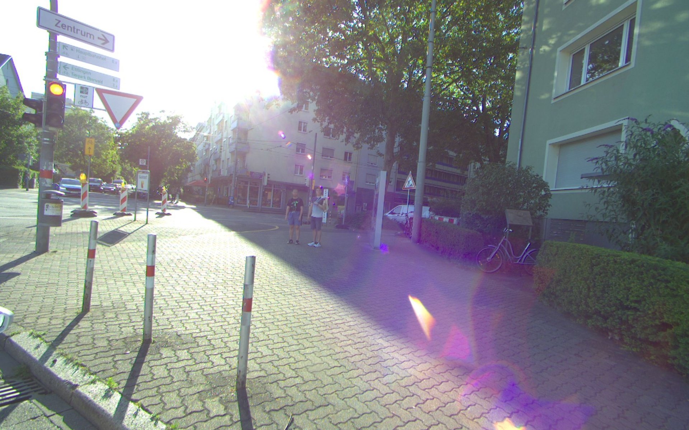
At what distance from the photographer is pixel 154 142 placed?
137 ft

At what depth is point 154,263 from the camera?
6596mm

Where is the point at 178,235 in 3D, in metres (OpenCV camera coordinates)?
(-4.95, 0.32, 10.44)

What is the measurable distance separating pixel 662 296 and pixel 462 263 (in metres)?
5.33

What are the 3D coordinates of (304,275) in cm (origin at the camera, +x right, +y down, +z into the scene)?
(-79, 92, 667)

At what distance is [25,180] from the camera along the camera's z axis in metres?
32.8

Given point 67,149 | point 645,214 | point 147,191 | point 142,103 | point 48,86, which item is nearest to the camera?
point 645,214

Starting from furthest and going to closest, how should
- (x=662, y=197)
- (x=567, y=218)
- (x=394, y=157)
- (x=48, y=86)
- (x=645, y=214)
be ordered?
1. (x=394, y=157)
2. (x=567, y=218)
3. (x=48, y=86)
4. (x=645, y=214)
5. (x=662, y=197)

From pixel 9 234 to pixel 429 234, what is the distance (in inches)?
463

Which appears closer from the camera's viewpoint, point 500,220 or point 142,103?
point 142,103

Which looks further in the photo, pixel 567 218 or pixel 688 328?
pixel 567 218

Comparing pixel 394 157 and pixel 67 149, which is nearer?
pixel 394 157

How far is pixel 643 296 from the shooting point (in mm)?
3790

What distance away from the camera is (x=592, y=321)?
4665 mm

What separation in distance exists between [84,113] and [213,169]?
3340 cm

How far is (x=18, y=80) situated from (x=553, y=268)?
77222mm

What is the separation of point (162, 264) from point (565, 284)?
6787 millimetres

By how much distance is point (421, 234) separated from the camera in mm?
13822

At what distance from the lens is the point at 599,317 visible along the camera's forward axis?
15.0 ft

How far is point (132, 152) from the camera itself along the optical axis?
141 ft

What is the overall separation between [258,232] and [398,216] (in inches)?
561

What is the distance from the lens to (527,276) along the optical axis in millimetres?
8743

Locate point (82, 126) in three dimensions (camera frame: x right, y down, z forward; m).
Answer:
(-49.29, -17.73, 66.15)
